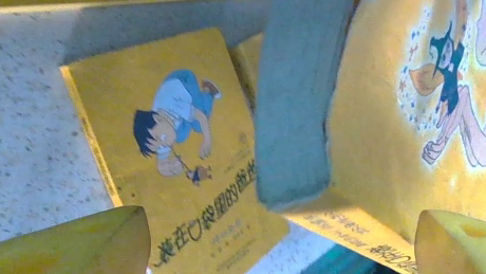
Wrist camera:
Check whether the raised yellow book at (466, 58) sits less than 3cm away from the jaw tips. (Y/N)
N.
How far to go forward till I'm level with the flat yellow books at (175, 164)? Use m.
It's 0.191m.
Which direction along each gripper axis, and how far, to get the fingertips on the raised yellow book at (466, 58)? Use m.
Move 0.053m right, 0.024m up and 0.041m forward.
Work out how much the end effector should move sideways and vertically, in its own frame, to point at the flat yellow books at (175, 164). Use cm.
The gripper should go 8.4cm left and 13.6cm down.
